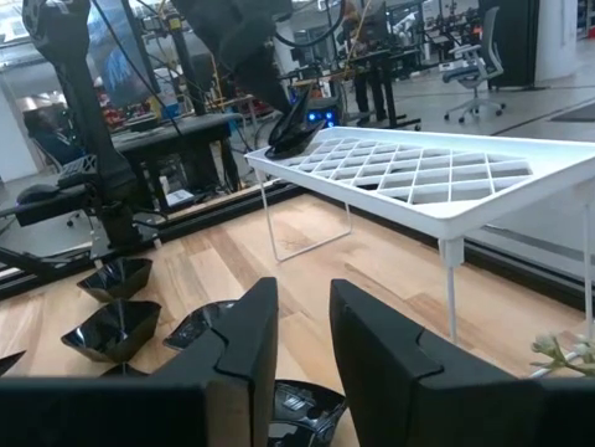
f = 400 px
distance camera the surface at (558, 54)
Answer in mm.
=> 4600 mm
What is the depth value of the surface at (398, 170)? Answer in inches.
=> 14 in
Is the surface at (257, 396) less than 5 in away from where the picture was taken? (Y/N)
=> Y
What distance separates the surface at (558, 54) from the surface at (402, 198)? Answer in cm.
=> 544 cm
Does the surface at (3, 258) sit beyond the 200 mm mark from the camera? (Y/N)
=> Y
